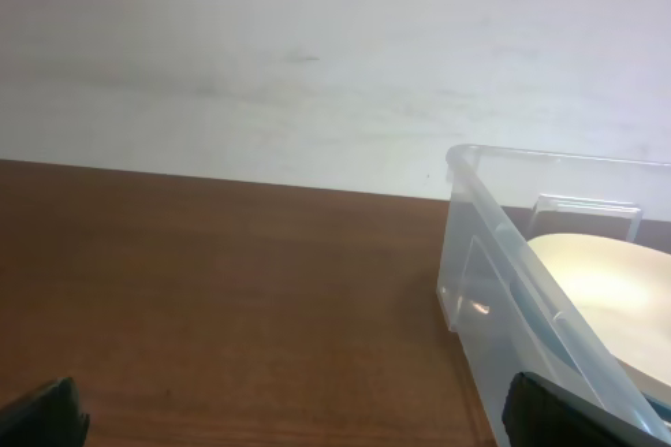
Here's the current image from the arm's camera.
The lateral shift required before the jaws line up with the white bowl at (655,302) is 296 mm right.
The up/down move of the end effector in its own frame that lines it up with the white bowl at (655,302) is 134 mm down.
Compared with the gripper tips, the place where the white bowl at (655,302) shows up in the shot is higher.
